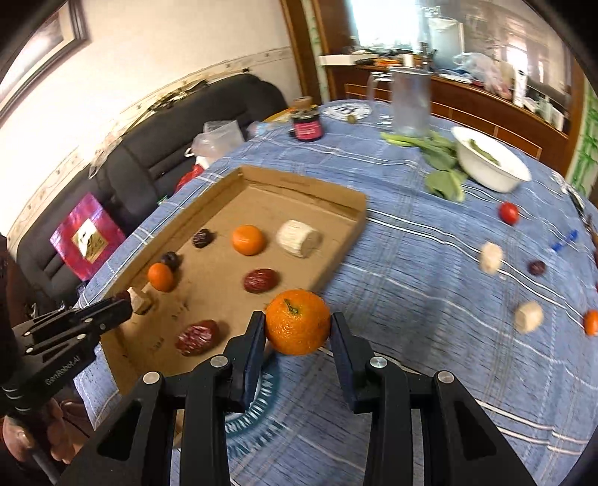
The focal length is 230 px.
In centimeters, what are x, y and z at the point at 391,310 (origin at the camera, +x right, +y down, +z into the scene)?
(8.3, 4.6, 18.4)

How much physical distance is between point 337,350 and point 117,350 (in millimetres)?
247

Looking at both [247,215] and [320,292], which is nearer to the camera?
[320,292]

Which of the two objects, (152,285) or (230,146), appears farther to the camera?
(230,146)

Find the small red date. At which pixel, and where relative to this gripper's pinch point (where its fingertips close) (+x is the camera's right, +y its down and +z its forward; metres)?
(261, 280), offset (-0.032, -0.015, 0.078)

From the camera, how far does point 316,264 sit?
0.748 feet

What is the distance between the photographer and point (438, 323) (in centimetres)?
16.5

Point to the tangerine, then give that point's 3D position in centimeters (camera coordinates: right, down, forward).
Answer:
(298, 322), at (0.1, 2.9, 10.2)

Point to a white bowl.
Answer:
[490,165]

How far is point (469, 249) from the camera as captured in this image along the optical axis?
7.88 inches

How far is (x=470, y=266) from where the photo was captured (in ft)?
0.617

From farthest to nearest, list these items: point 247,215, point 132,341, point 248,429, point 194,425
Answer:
point 247,215
point 132,341
point 248,429
point 194,425

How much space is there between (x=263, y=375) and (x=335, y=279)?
109 mm

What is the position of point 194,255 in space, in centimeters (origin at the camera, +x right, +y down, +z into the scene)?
(-12.6, -0.3, 26.9)

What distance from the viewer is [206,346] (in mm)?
176

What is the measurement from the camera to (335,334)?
100mm

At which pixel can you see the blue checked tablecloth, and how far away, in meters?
(430, 269), 0.198 meters

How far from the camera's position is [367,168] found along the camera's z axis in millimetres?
318

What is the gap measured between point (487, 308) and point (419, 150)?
0.292m

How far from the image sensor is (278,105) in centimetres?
114.5

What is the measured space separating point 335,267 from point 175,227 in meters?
0.213
